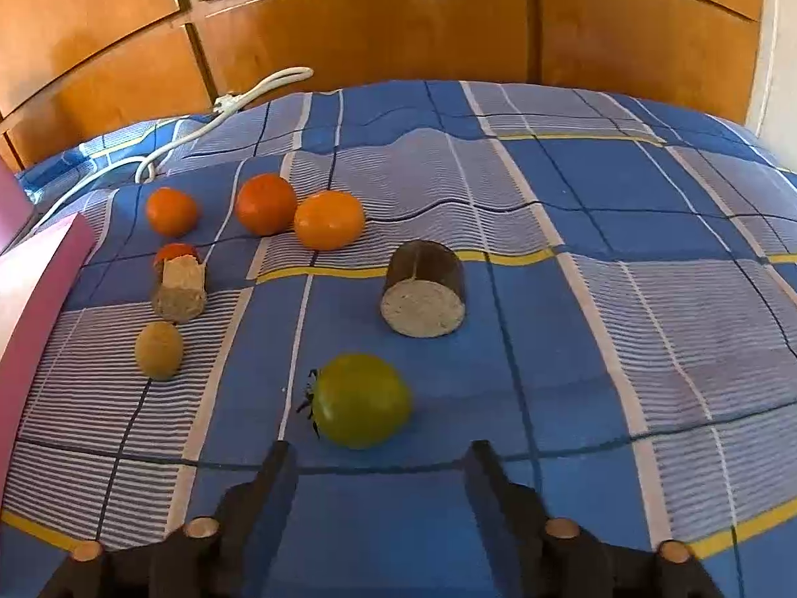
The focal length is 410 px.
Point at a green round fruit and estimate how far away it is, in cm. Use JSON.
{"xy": [361, 399], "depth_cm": 13.1}
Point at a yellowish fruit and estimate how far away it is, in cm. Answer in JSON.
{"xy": [159, 342], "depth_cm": 17.1}
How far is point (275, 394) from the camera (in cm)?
16.5
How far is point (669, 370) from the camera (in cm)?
14.2
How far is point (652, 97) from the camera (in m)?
0.377
